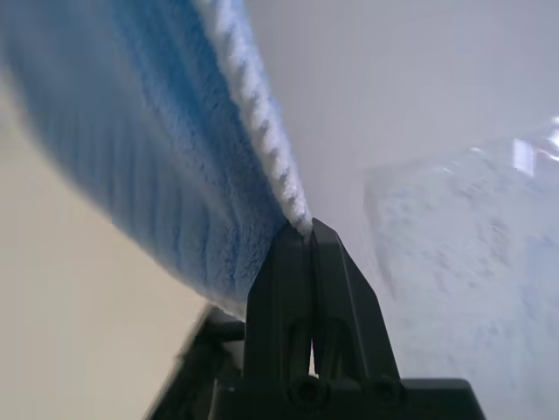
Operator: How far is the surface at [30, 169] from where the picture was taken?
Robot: Estimated at 11.0 inches.
